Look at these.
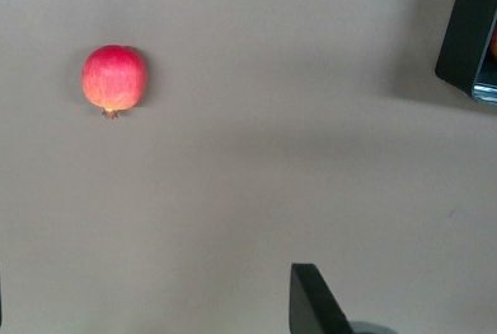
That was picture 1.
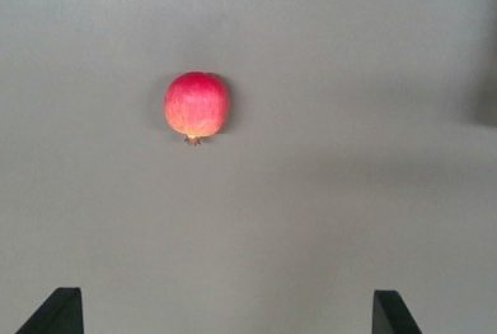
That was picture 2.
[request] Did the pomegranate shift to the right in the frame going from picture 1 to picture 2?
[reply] yes
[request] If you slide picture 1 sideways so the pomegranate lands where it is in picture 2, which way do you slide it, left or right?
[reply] right
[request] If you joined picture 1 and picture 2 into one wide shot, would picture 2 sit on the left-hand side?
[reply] yes
